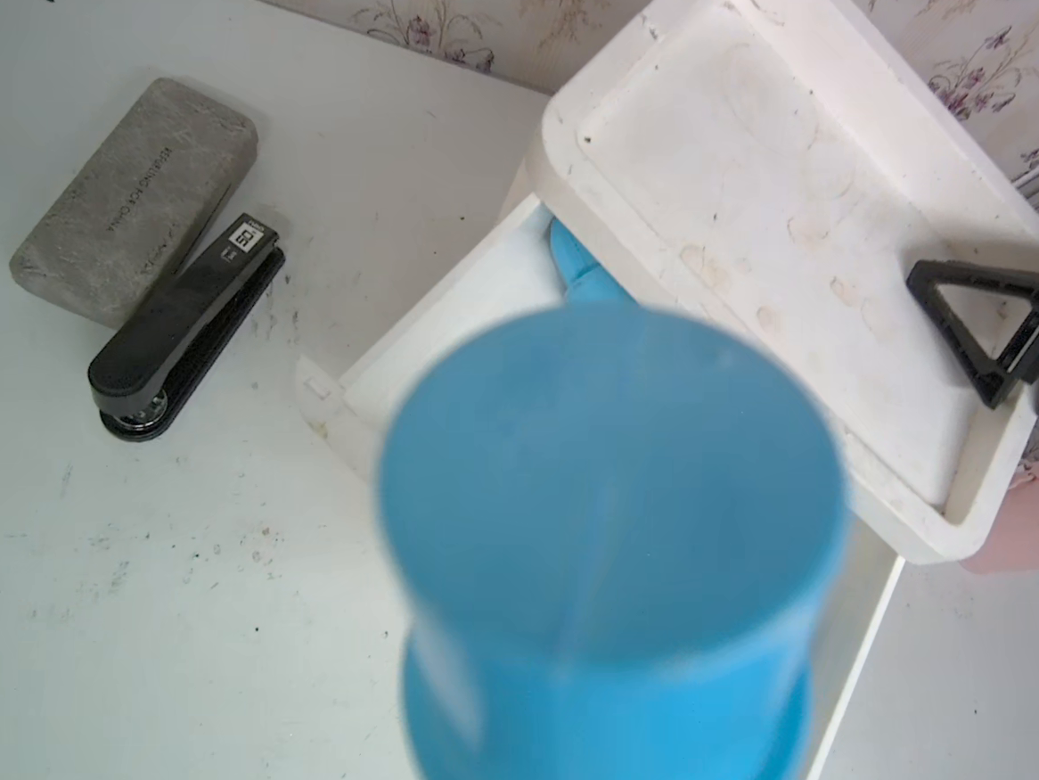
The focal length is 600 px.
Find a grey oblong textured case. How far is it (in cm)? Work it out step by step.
Pixel: (120, 228)
Edge pixels: (59, 305), (219, 103)
Apparent size = √((219 − 59)² + (305 − 103)²) = 258 px
Actual size ≈ 15.9 cm
Distance from the camera = focal length × actual size ÷ apparent size = 600 × 15.9 ÷ 258 = 37.0 cm
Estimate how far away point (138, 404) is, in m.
0.334
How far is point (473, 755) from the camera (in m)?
0.062
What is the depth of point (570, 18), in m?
0.532
